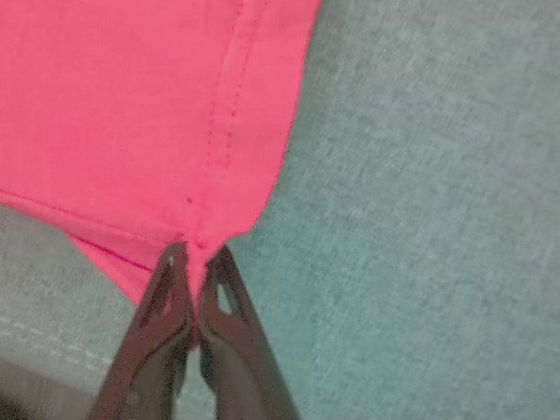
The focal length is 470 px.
The estimated distance from the garment seen at [9, 21] to the surface at [352, 61] is 10.0cm.
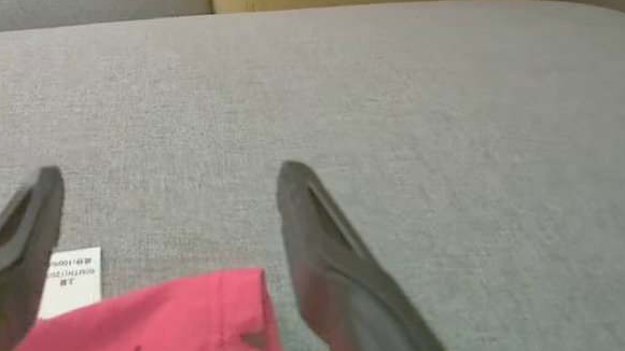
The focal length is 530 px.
The estimated distance from the small white care label seen at [70, 279] to the surface at [126, 81] is 13.4cm.
